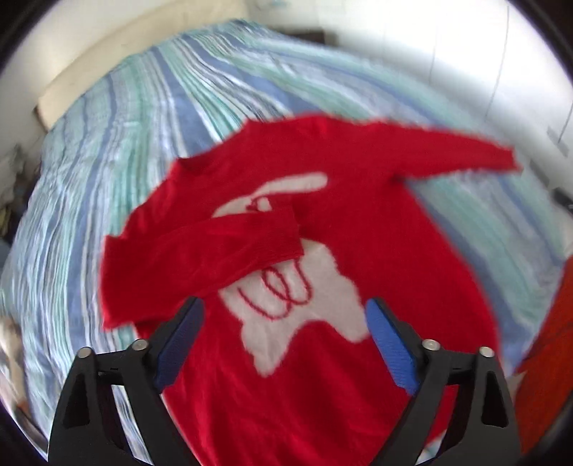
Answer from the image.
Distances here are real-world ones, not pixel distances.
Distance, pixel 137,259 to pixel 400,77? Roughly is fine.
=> That's roughly 59 centimetres.
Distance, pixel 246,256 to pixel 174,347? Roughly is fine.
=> That's roughly 13 centimetres.
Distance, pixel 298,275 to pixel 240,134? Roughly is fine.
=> That's roughly 22 centimetres.
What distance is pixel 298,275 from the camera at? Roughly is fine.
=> 19 centimetres.
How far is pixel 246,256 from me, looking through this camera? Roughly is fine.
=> It's 20 centimetres away.
